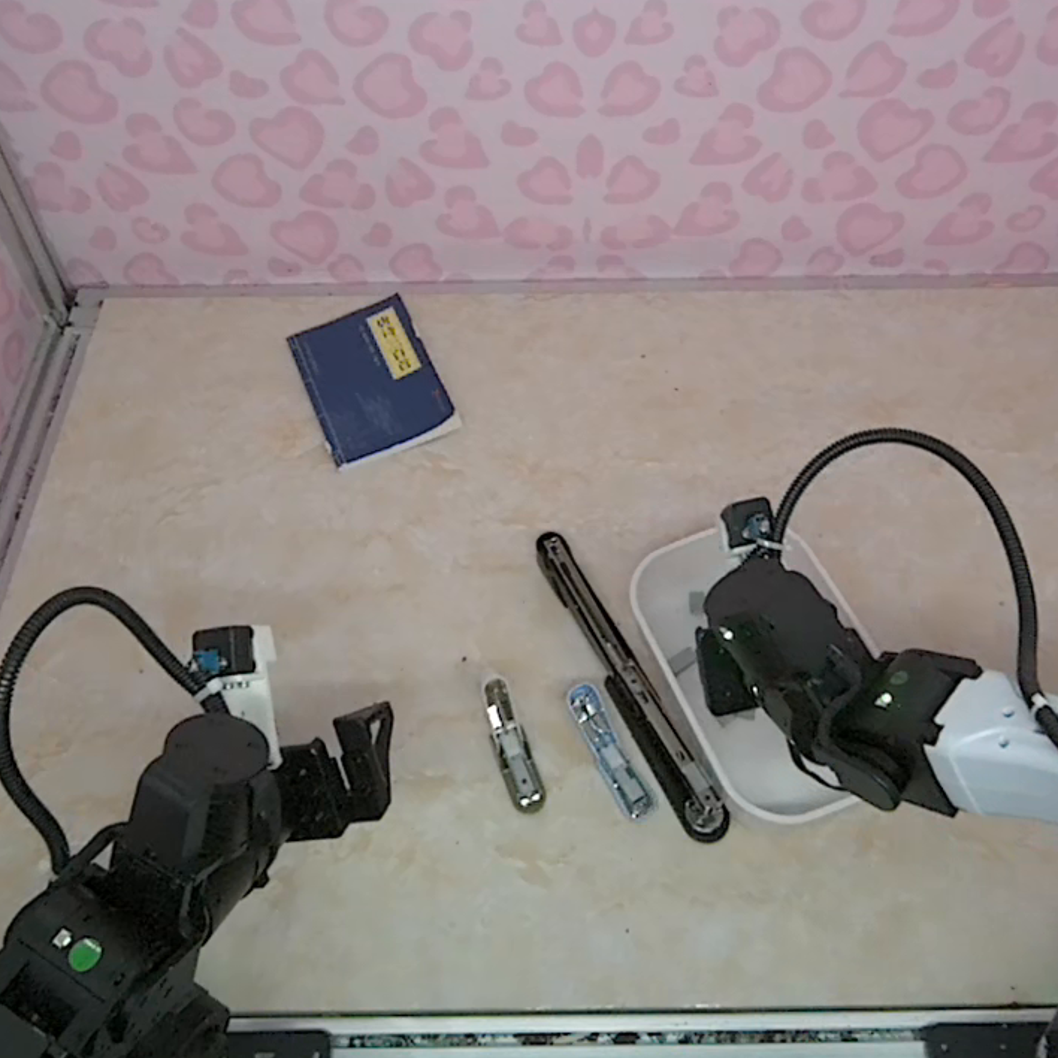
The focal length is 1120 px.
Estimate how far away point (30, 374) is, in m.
1.229
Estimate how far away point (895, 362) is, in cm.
117.4
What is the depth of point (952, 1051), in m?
0.756
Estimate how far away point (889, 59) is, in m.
1.060
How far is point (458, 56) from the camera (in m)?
1.056
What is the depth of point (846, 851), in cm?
85.4
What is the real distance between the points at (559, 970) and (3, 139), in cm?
90.9
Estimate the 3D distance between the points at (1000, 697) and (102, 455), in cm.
85.0
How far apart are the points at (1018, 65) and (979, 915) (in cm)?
74.5
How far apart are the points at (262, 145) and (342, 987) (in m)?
0.761
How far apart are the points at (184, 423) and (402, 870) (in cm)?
50.0
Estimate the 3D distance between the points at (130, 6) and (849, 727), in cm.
85.0
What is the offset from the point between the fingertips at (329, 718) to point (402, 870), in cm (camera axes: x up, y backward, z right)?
-12.6, -3.6, 4.9
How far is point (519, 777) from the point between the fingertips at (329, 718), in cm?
16.7
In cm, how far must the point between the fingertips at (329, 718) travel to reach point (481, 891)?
17.8
